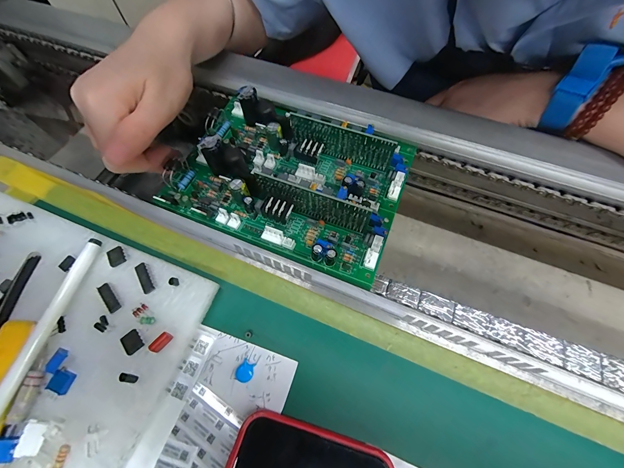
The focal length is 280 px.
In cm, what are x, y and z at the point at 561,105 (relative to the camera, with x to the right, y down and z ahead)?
(19.2, -9.9, 22.0)

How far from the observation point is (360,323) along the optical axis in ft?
0.54

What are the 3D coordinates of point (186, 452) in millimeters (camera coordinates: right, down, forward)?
(-63, 110, 144)

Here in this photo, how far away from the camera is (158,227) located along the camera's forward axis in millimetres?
200

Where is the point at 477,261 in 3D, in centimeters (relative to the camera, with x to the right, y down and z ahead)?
(18.1, 3.0, 31.0)

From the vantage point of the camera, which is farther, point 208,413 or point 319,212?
point 319,212

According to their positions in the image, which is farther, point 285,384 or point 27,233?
point 27,233

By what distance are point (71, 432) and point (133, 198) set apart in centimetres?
14.9

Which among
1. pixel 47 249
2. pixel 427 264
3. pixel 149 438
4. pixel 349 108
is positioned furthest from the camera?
pixel 427 264

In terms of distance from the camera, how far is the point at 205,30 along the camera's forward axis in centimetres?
23.5

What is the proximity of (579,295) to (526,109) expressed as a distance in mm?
198

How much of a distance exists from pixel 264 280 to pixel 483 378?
13.3 cm

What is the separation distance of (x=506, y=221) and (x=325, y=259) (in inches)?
9.95

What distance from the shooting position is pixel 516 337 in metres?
0.27

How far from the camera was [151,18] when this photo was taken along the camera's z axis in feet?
0.69

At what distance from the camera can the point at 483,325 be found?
0.27 metres

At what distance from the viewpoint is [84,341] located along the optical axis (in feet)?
0.53

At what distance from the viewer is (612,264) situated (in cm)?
30.9

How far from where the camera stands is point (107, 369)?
0.504 feet

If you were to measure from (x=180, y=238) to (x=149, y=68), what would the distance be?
0.11 metres

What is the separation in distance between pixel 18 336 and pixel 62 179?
4.93 inches

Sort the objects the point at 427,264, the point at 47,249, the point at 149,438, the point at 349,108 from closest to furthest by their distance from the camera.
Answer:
the point at 149,438 → the point at 47,249 → the point at 349,108 → the point at 427,264

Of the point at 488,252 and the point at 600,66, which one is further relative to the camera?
the point at 488,252
